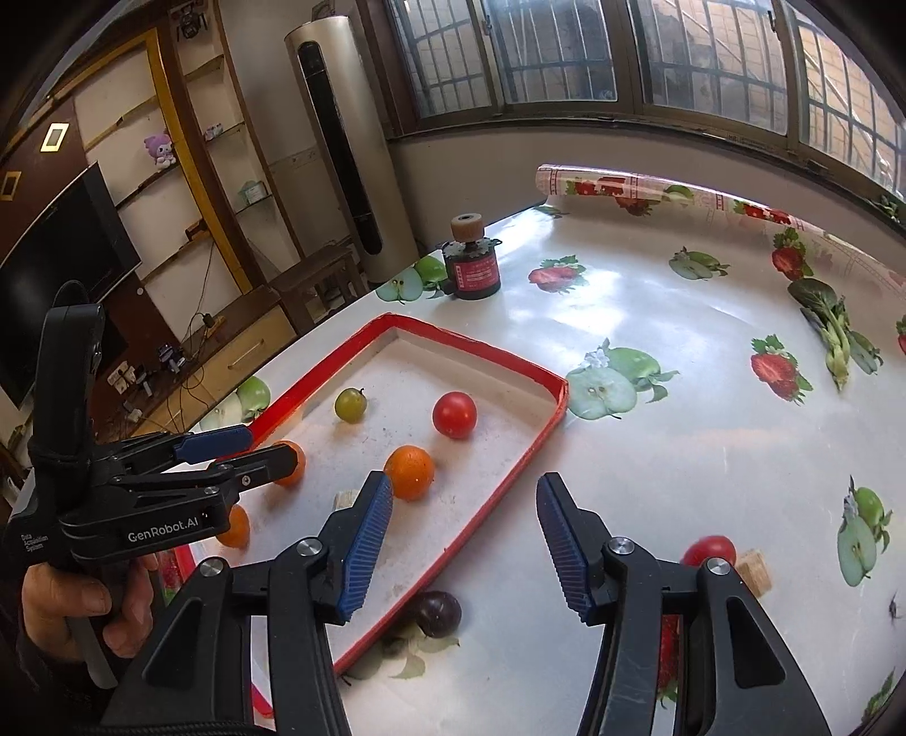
The answer for where the red tomato located at (454, 415) is vertically in the image relative to the dark purple round fruit located at (435, 612) is up.
the depth move for the dark purple round fruit located at (435, 612) to reach the red-rimmed white tray located at (404, 361), relative to the camera, is farther
the dark purple round fruit located at (435, 612) is the destination; in depth from the camera, the red tomato located at (454, 415) goes closer
